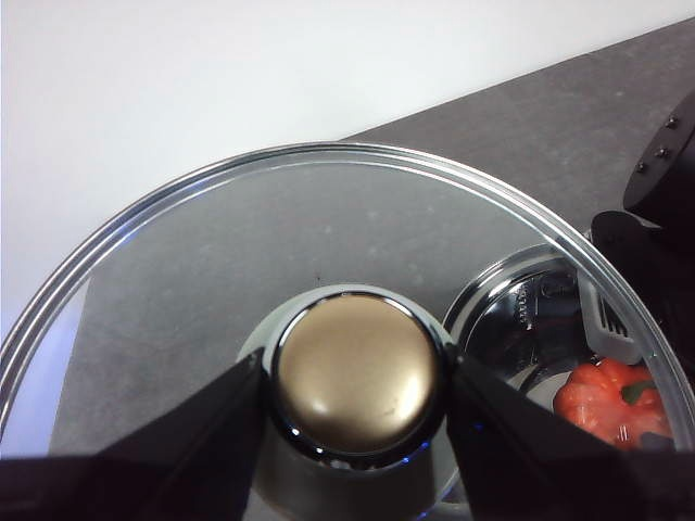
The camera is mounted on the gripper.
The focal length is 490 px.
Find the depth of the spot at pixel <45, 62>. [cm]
63.4

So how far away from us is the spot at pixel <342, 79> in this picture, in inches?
28.7

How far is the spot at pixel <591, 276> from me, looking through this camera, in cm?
18.8

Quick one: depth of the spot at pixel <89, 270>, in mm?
183

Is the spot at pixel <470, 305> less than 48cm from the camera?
yes

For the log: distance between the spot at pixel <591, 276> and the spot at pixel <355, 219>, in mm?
507

